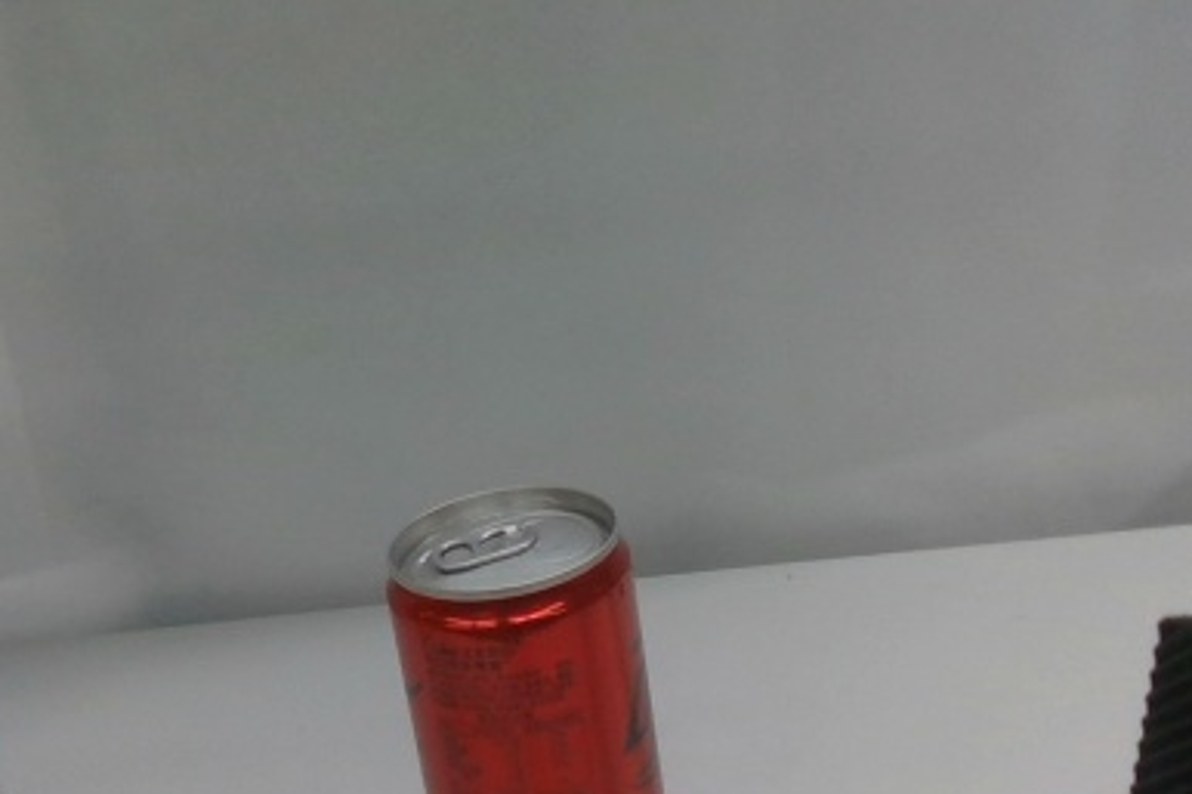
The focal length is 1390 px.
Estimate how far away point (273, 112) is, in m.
0.564
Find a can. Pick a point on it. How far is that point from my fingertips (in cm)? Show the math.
Where the fingertips would meet: pixel (583, 738), depth ≈ 11.9 cm
Can: pixel (507, 560), depth ≈ 30.2 cm
Ahead = object depth - fingertip depth = 30.2 - 11.9 = 18.3 cm
Right of the fingertips ≈ -0.5 cm
Down from the fingertips ≈ 1.1 cm
Straight-line distance = √(ahead² + right² + down²) = √(18.3² + (-0.5)² + 1.1²) = 18.3 cm
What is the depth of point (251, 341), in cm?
59.9
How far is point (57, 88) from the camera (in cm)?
56.2
